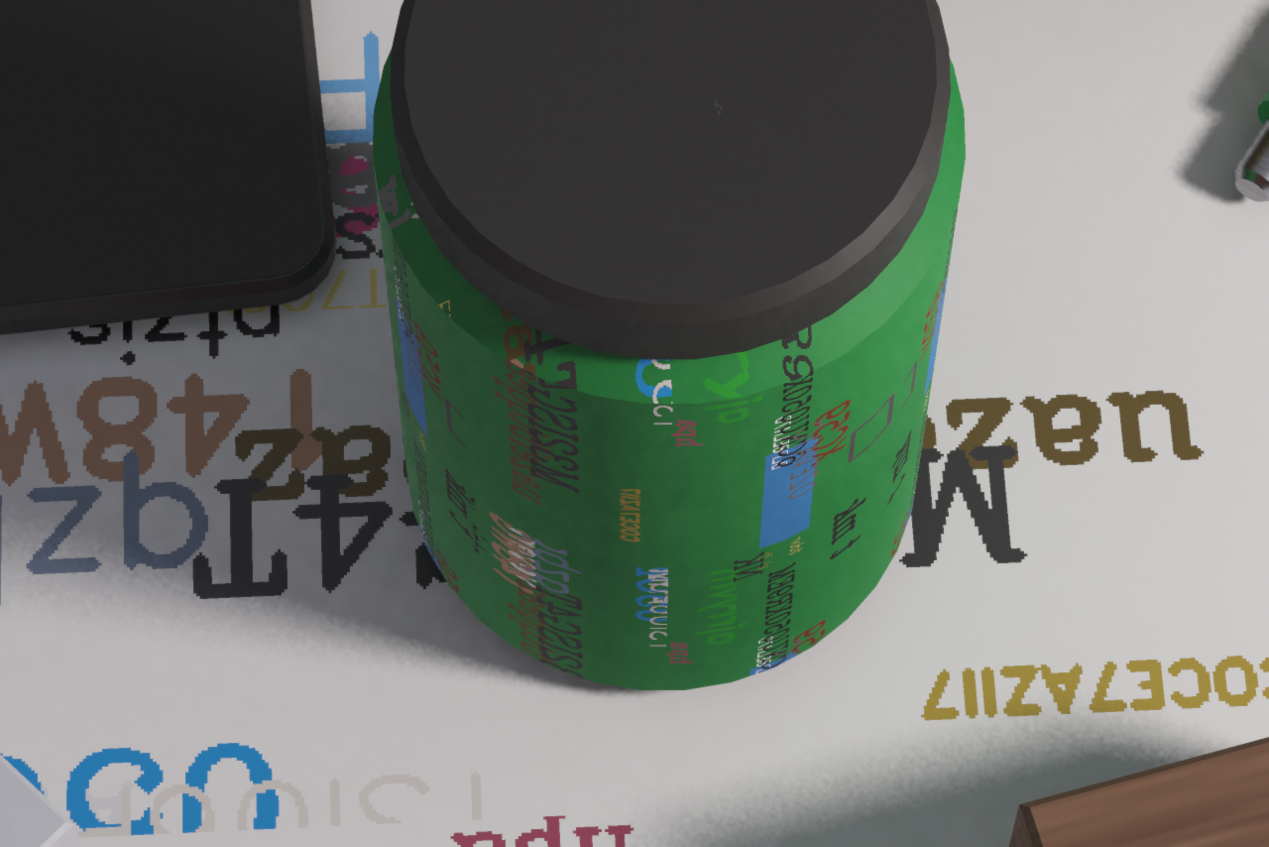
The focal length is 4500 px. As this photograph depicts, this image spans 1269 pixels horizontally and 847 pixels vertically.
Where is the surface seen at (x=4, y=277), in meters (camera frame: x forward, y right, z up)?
(0.730, -0.102, 0.024)

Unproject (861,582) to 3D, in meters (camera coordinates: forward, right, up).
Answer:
(0.700, 0.035, -0.025)

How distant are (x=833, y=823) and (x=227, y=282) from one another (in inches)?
5.21

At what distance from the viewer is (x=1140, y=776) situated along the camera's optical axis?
655 millimetres

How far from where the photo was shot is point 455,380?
24.75 inches

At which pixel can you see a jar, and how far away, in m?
(665, 313), 0.589 m

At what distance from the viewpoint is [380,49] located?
757mm

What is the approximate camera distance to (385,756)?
2.316 ft

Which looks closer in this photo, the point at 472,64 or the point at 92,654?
the point at 472,64

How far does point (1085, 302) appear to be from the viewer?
738mm

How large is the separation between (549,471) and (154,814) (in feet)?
0.350

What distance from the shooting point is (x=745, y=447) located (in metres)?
0.621

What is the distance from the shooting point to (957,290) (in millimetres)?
739

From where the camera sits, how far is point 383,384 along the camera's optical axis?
73.2 centimetres

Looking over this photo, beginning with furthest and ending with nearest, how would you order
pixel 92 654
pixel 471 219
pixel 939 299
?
pixel 92 654, pixel 939 299, pixel 471 219

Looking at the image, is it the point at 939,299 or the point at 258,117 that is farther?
the point at 258,117

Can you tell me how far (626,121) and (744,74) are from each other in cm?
1.7

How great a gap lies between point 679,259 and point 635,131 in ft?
0.065
